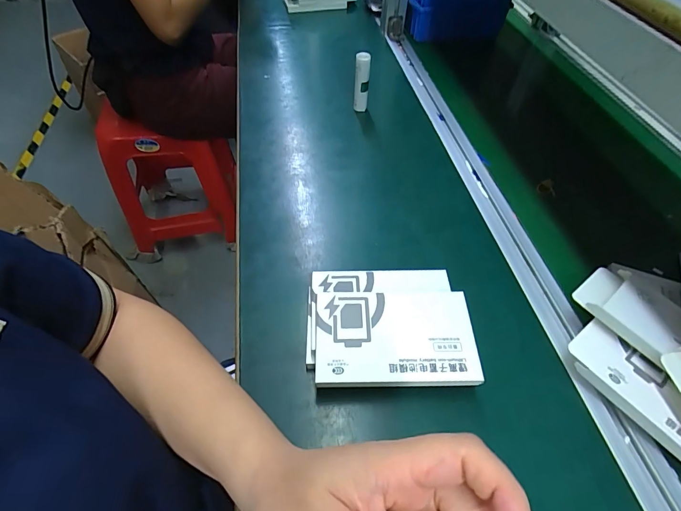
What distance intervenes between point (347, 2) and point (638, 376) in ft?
2.866

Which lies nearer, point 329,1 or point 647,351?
point 647,351

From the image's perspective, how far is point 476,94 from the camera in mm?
903

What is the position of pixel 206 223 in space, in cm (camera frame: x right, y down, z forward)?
(-44.3, -10.6, 118.5)

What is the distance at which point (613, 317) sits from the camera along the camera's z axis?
316mm

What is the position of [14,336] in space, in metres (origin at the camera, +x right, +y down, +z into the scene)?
(-0.168, 0.042, 0.185)

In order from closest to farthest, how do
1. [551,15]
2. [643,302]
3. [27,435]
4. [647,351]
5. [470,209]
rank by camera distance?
1. [27,435]
2. [647,351]
3. [643,302]
4. [470,209]
5. [551,15]

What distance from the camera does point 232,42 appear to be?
91.2 cm

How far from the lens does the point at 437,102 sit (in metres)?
0.615

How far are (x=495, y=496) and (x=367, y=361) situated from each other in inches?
6.24

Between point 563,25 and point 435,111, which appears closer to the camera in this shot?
point 435,111

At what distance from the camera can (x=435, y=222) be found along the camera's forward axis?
0.445 metres

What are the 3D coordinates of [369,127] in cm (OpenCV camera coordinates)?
(4.4, -19.8, 55.3)

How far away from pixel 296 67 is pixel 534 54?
1.794 feet

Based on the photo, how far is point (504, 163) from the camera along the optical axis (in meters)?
1.071

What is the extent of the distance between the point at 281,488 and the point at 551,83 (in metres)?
1.023

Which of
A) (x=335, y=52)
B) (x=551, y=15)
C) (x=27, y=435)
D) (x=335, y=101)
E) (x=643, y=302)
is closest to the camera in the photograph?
(x=27, y=435)

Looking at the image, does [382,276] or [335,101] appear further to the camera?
[335,101]

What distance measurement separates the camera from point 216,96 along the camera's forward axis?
0.946 metres

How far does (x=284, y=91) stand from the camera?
0.609 m

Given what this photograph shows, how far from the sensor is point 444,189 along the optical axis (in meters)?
0.481

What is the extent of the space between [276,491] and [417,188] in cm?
39.9

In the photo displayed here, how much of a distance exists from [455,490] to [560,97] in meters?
1.007
